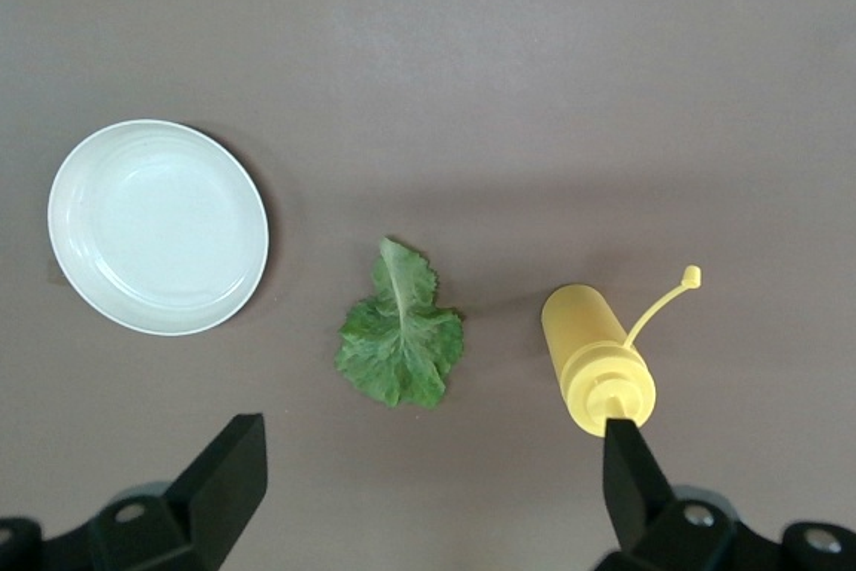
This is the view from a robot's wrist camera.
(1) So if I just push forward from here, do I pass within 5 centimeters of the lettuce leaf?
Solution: no
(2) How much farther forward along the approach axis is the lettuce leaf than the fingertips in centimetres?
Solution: approximately 36.9 centimeters
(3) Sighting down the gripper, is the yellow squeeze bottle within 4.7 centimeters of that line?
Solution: no
